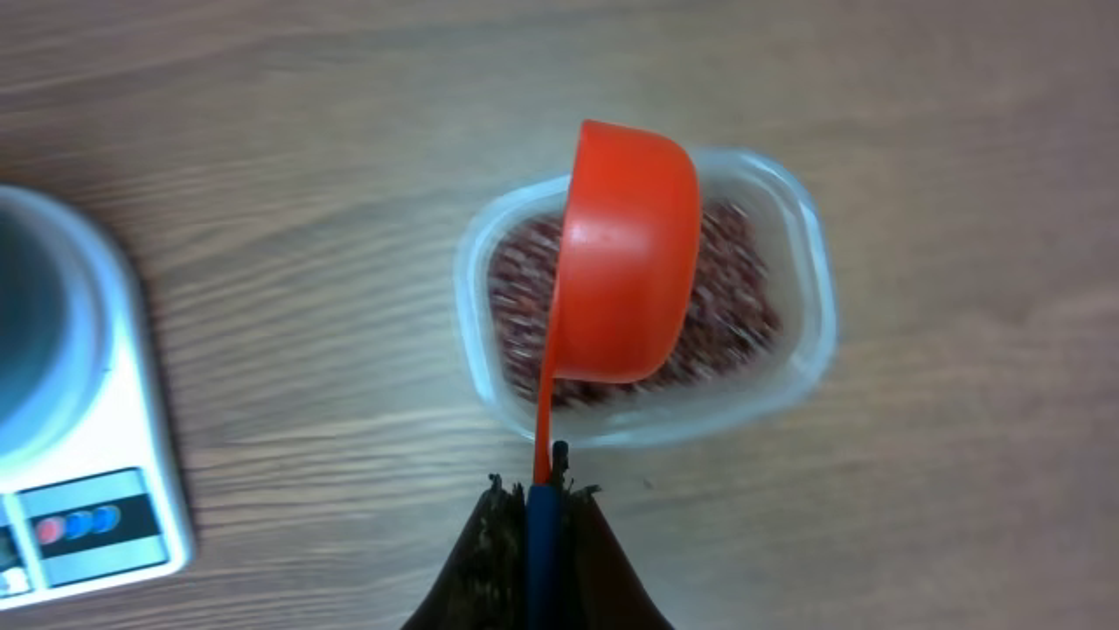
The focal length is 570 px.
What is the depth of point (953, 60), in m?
0.32
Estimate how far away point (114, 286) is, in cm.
29.1
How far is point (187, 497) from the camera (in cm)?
31.4
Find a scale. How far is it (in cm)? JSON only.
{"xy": [95, 525], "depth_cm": 29.5}
